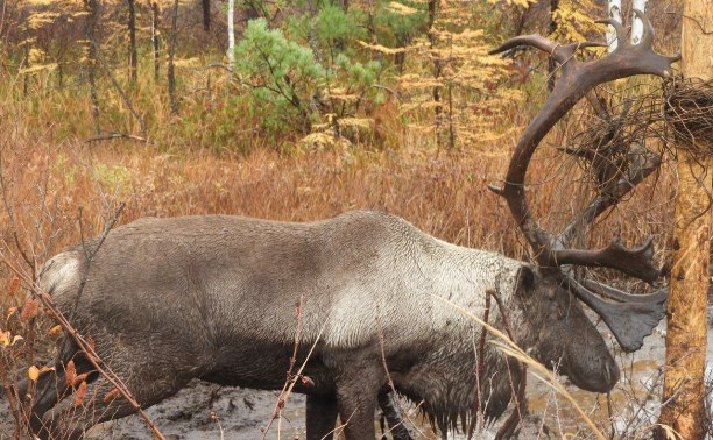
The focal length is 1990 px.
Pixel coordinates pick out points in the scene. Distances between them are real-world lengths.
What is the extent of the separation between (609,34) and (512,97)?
7.53ft

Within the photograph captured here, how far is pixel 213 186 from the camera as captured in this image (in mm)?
17484

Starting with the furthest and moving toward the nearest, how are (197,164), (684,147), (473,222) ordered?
1. (197,164)
2. (473,222)
3. (684,147)

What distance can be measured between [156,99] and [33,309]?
23.0m

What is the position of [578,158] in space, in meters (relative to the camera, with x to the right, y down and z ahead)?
(1.05, -0.29, 9.42)

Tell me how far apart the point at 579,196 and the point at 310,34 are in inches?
672

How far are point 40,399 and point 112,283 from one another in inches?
23.8

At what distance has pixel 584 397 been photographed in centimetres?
1280

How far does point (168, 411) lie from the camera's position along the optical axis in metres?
12.2

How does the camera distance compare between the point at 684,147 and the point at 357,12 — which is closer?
the point at 684,147

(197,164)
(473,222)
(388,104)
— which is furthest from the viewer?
(388,104)

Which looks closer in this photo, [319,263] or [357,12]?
[319,263]

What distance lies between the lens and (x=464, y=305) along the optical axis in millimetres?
9906

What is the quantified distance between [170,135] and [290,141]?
3.55 m

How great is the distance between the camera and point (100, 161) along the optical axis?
21.4 metres

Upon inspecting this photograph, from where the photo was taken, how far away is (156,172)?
18.9m

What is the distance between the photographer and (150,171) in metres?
18.4

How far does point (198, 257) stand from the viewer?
9.22 metres

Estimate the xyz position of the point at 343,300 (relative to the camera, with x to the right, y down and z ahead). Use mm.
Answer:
(-64, 386, 9508)

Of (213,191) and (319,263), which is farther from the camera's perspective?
(213,191)

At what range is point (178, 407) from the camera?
12289 mm

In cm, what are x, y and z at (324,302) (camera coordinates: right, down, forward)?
(-15, 39, 948)

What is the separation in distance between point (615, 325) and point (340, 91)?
13.1 meters
